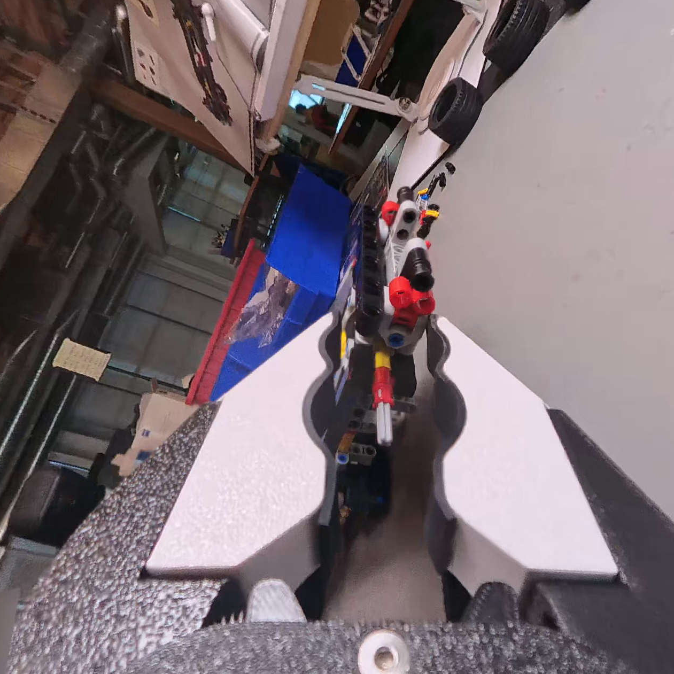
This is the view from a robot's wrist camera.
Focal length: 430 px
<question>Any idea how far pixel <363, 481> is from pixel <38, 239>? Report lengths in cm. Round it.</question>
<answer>Looks like 610 centimetres.</answer>
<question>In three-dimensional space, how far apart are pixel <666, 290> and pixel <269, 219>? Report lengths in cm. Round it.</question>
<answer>approx 441 centimetres</answer>
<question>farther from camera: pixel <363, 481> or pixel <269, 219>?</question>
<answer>Pixel <269, 219> is the more distant one.</answer>
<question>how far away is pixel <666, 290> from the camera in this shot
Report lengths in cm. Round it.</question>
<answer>The depth is 12 centimetres.</answer>
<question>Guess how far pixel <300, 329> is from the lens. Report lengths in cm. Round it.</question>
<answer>It's about 63 centimetres away.</answer>
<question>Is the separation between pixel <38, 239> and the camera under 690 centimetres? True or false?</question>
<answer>true</answer>
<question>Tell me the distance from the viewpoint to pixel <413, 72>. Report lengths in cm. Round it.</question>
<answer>Approximately 230 centimetres.</answer>
